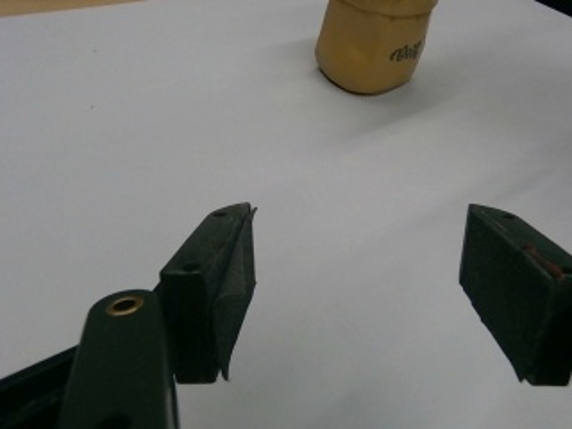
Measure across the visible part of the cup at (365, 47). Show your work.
Real span ≈ 8.0 cm
Opposite edges: (317, 47), (422, 47)
Apparent span = 422 − 317 = 105 px
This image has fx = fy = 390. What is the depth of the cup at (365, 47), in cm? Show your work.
Distance from the camera = focal length × real span / apparent span = 390 × 8.0 / 105 = 29.7 cm
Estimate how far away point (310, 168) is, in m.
0.239
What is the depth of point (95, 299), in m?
0.164
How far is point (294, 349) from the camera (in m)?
0.163
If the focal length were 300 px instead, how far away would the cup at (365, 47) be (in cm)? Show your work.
Distance from the camera = focal length × real span / apparent span = 300 × 8.0 / 105 = 22.9 cm
